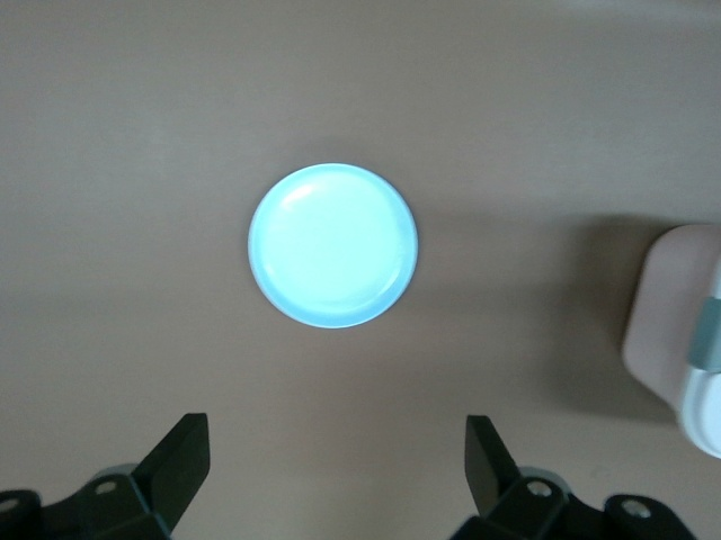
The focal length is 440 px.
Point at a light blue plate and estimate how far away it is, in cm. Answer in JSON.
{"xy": [334, 244], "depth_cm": 49.8}
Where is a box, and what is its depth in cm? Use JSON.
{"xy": [687, 338], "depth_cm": 41.5}
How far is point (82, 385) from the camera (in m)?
0.529
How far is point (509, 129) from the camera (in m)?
0.487
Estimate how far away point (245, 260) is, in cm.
50.6
